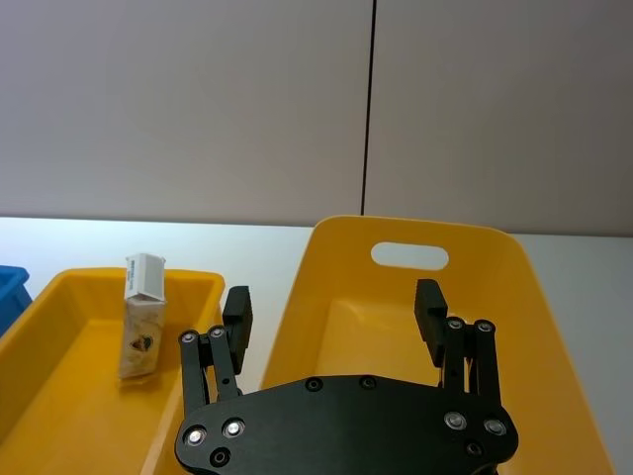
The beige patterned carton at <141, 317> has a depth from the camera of 0.333 m.
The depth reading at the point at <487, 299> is 0.418 m.
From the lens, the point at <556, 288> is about 0.507 m away.
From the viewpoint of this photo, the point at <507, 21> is 0.407 m away.
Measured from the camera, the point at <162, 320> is 0.347 m away.
